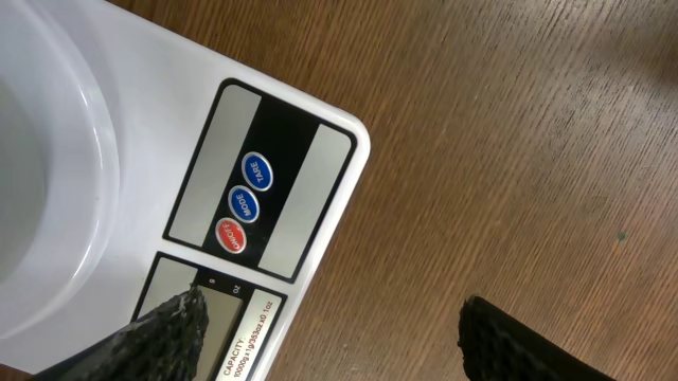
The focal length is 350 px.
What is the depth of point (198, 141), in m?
0.13
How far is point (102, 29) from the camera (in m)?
0.12
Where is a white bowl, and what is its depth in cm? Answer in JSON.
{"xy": [59, 176], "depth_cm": 11.3}
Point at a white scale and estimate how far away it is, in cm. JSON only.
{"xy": [182, 167], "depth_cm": 13.0}
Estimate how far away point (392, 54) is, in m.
0.15
